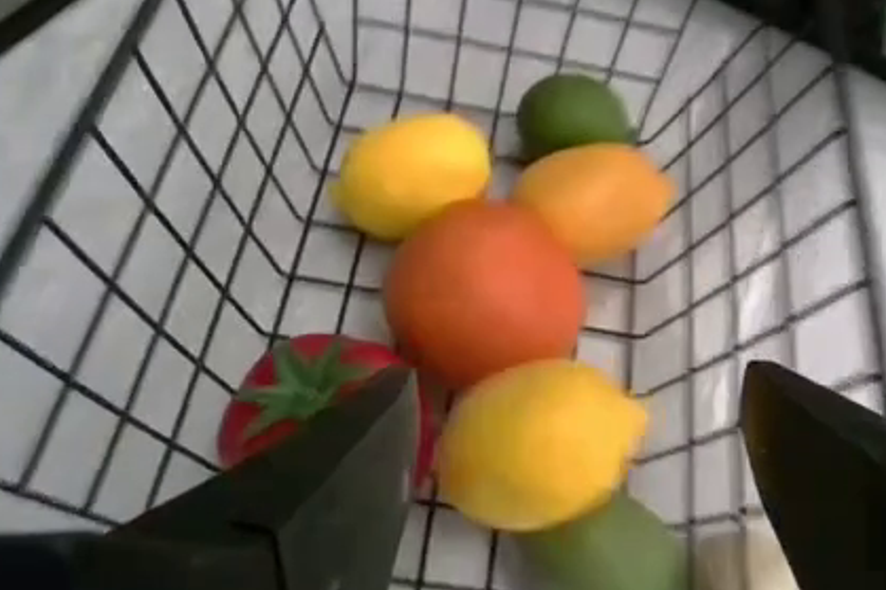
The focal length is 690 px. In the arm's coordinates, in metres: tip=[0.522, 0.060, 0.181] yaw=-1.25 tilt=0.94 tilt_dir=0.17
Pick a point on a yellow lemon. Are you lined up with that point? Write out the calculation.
Yellow lemon: pixel (542, 443)
Spot straight below the gripper: (459, 571)
Offset right in the picture: about 0.012 m
Offset up in the picture: about 0.021 m
Picture right, in the arm's axes = (cos(yaw), sin(yaw)) = (cos(-1.25), sin(-1.25)) = (0.315, -0.949)
Picture up, in the arm's axes = (-sin(yaw), cos(yaw)) = (0.949, 0.315)
Move = offset right * picture right + offset up * picture up = 0.012 * (0.315, -0.949) + 0.021 * (0.949, 0.315) = (0.024, -0.005) m
New position = tip + move = (0.522, 0.060) + (0.024, -0.005) = (0.546, 0.055) m
Length of the move = sqrt(0.024^2 + (-0.005)^2) = 0.025 m
Lined up (within 0.02 m)? 0.025 >= 0.02, so no
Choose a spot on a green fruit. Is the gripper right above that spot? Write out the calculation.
Green fruit: pixel (605, 550)
Spot straight below the gripper: (459, 571)
Offset right in the picture: about 0.041 m
Offset up in the picture: about 0.000 m
Picture right, in the arm's axes = (cos(yaw), sin(yaw)) = (cos(-1.25), sin(-1.25)) = (0.315, -0.949)
Picture up, in the arm's axes = (-sin(yaw), cos(yaw)) = (0.949, 0.315)
Move = offset right * picture right + offset up * picture up = 0.041 * (0.315, -0.949) + 0.000 * (0.949, 0.315) = (0.013, -0.039) m
New position = tip + move = (0.522, 0.060) + (0.013, -0.039) = (0.535, 0.021) m
Length of the move = sqrt(0.013^2 + (-0.039)^2) = 0.041 m
Lined up (within 0.02 m)? 0.041 >= 0.02, so no
